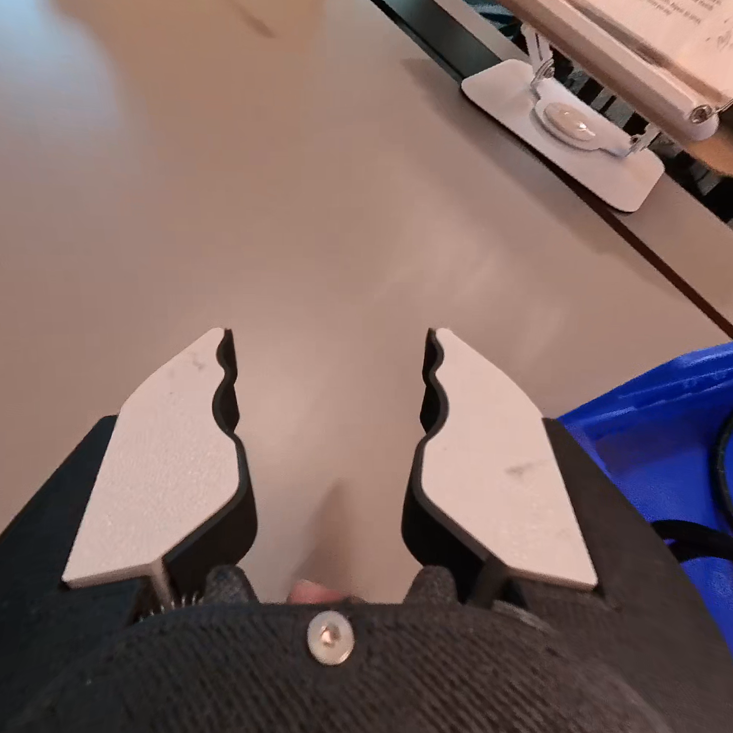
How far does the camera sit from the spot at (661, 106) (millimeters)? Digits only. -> 315
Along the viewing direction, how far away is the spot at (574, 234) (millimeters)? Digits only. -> 378
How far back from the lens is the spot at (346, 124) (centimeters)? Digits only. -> 34.1
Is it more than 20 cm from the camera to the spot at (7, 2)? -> Yes
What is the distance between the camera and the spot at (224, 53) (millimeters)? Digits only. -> 331
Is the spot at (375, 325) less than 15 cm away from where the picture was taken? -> No
